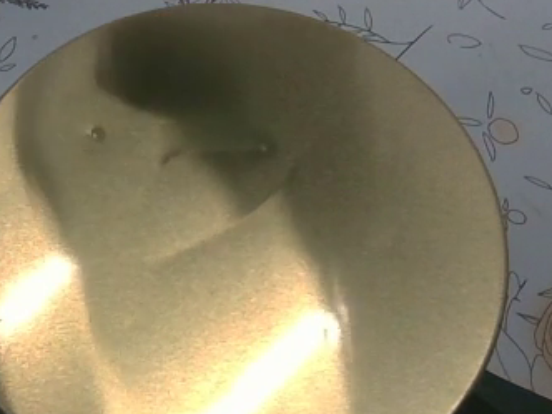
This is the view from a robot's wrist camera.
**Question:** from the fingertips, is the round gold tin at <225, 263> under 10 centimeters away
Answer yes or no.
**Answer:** Yes

